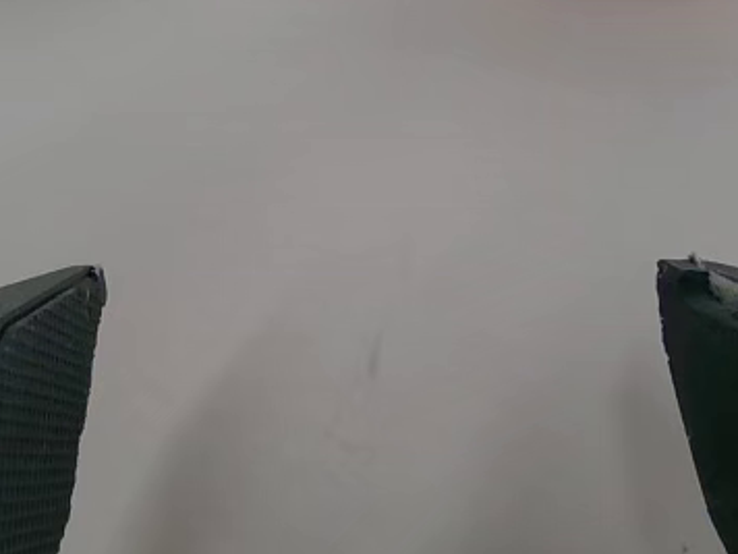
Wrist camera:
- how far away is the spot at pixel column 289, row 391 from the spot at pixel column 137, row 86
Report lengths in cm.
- ~12.5 cm
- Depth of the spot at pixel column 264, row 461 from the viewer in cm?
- ~13.7 cm
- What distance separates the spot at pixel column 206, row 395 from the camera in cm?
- ~14.8 cm
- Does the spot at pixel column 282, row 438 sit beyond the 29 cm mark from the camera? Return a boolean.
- False
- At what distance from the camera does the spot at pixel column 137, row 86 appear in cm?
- ~23.2 cm
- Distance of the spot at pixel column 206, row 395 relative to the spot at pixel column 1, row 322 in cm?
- ~7.4 cm
